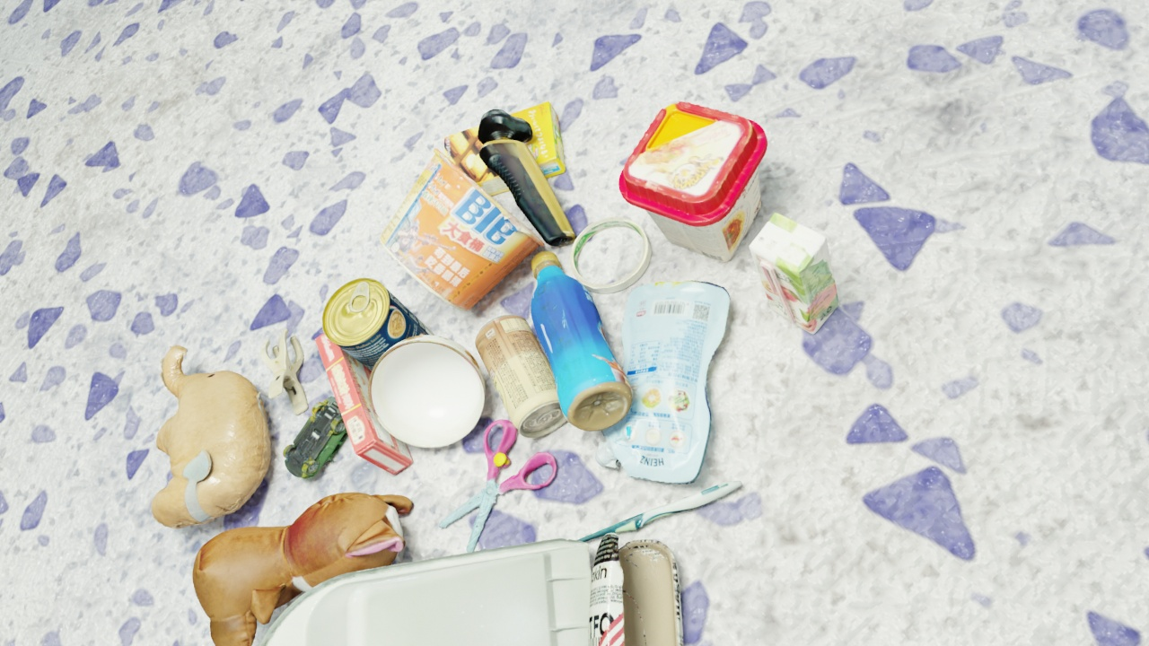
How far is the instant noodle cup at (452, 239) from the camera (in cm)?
86.2
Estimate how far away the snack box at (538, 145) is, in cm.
96.1
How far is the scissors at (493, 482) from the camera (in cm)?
78.5
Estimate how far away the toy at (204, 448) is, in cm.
90.8
